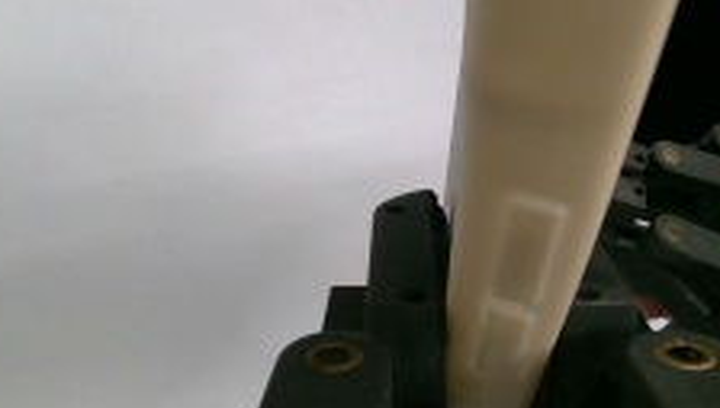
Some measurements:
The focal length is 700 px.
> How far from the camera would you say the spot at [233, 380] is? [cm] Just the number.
23.2
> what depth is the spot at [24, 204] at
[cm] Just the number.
21.6
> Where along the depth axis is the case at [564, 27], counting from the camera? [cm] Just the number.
5.1
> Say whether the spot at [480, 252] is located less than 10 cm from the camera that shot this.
Yes.
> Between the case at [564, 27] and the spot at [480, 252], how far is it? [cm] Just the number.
2.6
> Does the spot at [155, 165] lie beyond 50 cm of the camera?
No.
